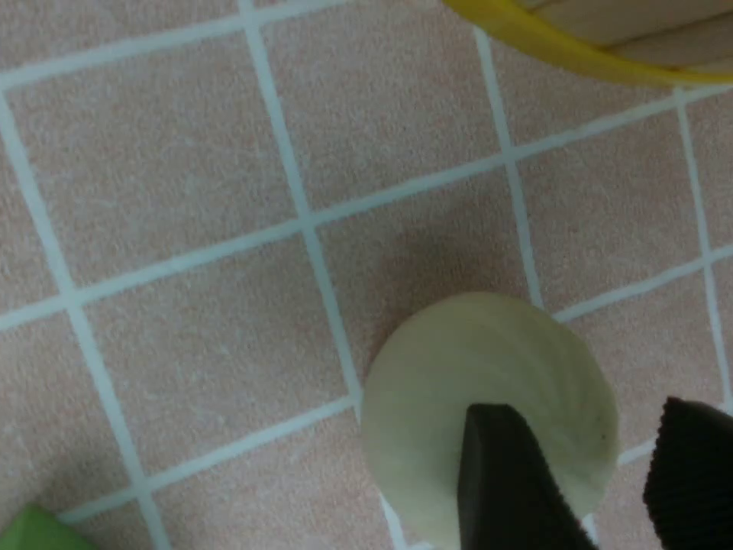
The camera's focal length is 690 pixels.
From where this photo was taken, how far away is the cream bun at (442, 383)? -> Approximately 0.129 metres.
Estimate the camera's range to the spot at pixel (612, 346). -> Approximately 0.173 metres.
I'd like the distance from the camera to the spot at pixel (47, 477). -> Approximately 0.131 metres.
